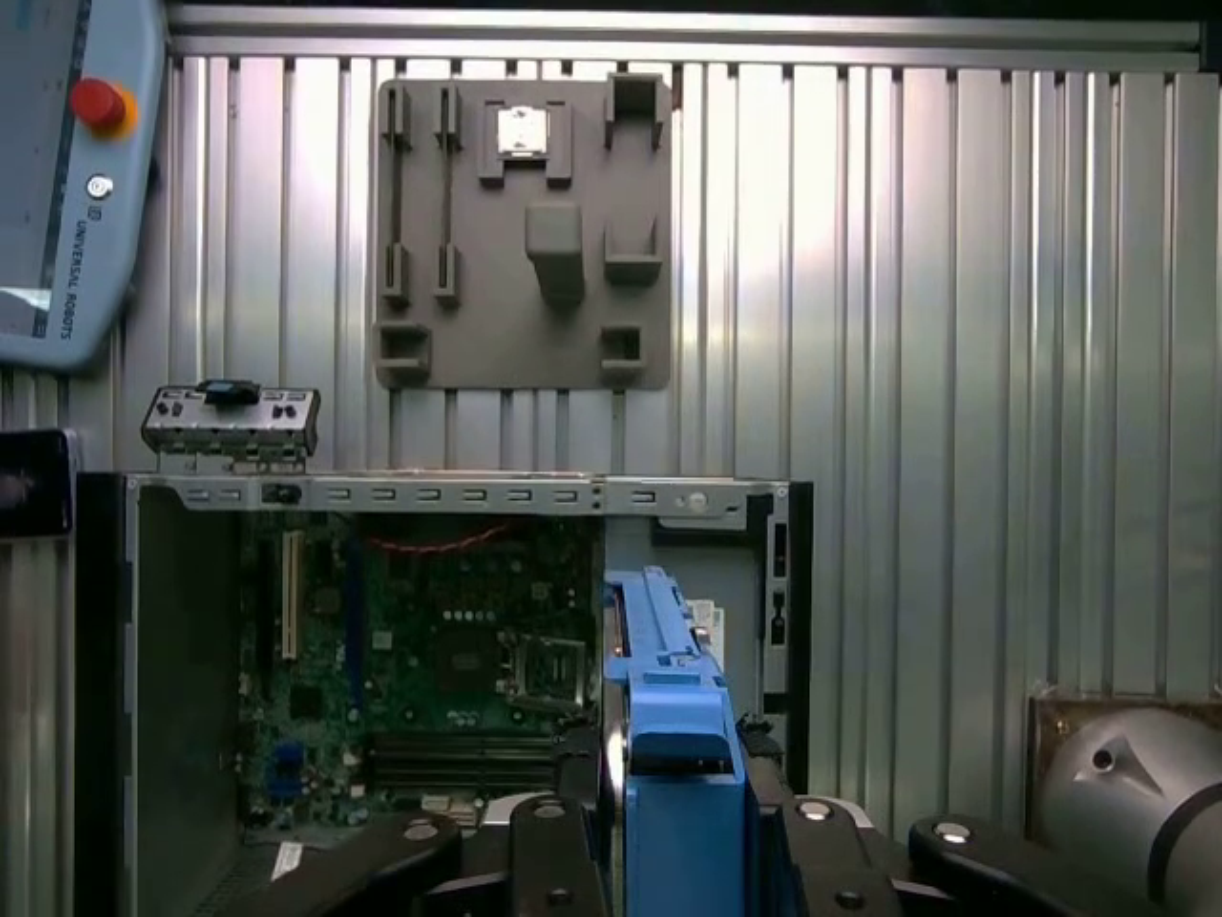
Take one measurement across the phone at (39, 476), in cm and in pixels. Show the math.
Real size ≈ 7.5 cm
Opposite edges: (39, 430), (39, 537)
Size in pixels = 537 - 430 = 107 px
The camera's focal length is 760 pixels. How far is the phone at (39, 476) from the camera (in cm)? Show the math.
Distance from the camera = focal length × real size / size in pixels = 760 × 7.5 / 107 = 53.3 cm
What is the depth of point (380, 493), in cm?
36.5
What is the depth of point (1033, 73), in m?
0.546
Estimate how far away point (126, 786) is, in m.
0.368
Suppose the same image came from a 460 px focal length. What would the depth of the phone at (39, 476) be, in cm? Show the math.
Distance from the camera = focal length × real size / size in pixels = 460 × 7.5 / 107 = 32.2 cm
